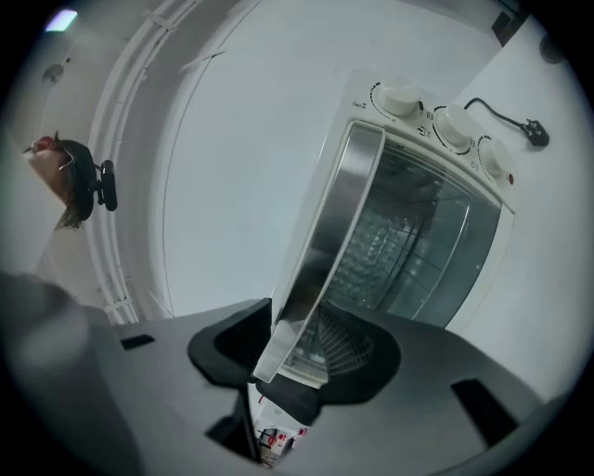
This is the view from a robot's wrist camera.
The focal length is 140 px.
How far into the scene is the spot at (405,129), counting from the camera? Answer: Looks like 84 mm.
